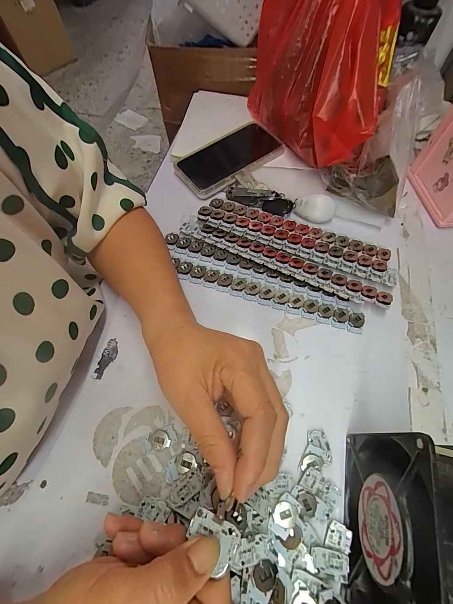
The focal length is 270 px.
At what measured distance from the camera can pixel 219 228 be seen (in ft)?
1.191

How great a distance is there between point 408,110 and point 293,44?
0.175 m

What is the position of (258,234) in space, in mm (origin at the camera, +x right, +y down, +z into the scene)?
(42, -89, 353)

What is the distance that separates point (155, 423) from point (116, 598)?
14.2 cm

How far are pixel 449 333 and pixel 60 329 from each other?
0.405 m

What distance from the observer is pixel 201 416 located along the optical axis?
0.174 metres

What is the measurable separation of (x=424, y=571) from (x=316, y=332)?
19.9 centimetres

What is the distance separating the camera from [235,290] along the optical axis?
1.090ft

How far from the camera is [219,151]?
637 millimetres

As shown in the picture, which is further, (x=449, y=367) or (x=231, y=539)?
(x=449, y=367)

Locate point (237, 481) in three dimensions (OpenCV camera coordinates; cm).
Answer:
(0.6, 9.9, 14.9)

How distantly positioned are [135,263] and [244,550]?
255mm

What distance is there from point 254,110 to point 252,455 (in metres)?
0.539

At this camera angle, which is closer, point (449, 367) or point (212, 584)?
point (212, 584)

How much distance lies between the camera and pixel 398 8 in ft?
1.178

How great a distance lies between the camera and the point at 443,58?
1.294 feet

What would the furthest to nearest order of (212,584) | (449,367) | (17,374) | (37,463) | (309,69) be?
1. (309,69)
2. (449,367)
3. (37,463)
4. (17,374)
5. (212,584)

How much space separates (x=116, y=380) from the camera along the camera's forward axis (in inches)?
11.37

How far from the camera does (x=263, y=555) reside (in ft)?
0.683

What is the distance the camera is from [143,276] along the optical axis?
0.821 ft

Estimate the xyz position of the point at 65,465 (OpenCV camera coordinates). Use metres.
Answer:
(-0.150, 0.153, 0.252)

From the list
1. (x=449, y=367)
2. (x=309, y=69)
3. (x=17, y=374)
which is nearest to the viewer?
(x=17, y=374)
